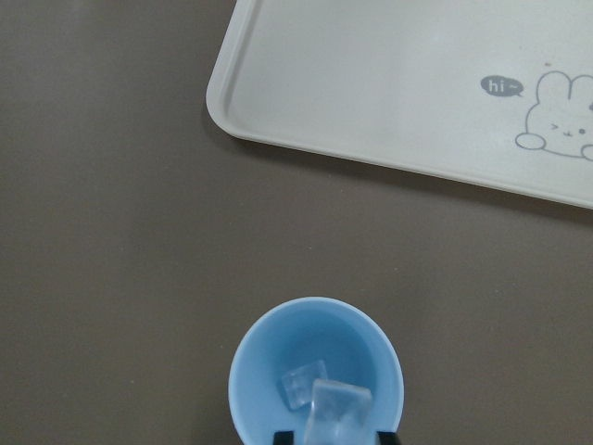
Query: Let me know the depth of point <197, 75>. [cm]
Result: 32.9
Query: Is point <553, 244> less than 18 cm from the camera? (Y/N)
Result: N
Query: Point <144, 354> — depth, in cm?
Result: 28.0
